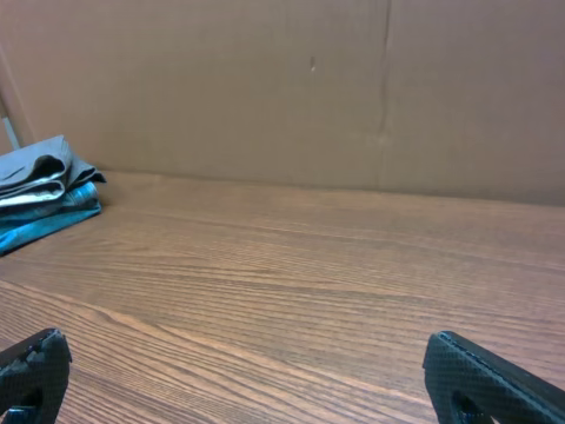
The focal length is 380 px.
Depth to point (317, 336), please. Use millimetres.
352
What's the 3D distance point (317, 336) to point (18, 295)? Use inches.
14.0
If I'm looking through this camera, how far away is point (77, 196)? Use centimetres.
57.0
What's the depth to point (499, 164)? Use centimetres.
55.9
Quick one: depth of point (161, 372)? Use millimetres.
319
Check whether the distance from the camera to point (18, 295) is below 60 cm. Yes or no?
Yes
